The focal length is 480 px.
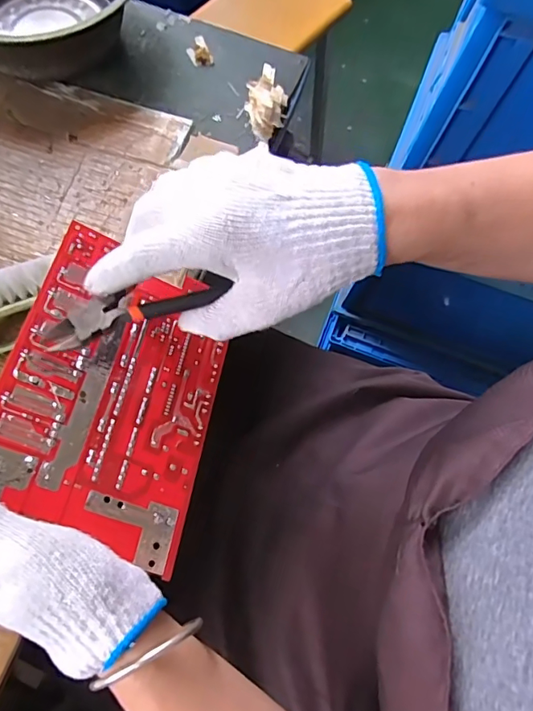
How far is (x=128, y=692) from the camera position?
213 millimetres

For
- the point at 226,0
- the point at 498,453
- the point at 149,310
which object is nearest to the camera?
the point at 498,453

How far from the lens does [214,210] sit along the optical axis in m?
0.235

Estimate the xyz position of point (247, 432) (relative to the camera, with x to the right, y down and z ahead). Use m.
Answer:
(-0.023, 0.081, 0.496)

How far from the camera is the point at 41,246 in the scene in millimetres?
371

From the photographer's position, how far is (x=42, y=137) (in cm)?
41.3

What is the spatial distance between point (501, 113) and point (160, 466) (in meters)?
0.467

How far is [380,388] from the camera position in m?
0.504

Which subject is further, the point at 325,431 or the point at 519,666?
the point at 325,431

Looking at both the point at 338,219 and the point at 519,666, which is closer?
the point at 519,666

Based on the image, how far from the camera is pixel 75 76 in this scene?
43.7 centimetres

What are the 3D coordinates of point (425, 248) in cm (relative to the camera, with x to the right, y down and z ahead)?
(8.0, -5.4, 27.3)

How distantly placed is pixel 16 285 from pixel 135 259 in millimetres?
110

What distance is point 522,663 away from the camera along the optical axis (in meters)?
0.194

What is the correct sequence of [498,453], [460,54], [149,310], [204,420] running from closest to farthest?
[498,453] < [149,310] < [204,420] < [460,54]

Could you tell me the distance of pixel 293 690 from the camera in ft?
1.137

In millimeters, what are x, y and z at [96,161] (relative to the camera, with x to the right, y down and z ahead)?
(-148, -164, 411)

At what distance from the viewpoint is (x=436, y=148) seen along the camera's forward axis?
56.5 centimetres

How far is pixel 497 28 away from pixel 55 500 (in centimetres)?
50.0

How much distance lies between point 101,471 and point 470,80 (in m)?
0.480

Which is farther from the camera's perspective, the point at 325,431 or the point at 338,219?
the point at 325,431

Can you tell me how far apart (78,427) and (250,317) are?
11.8cm

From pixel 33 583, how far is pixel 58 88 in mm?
422
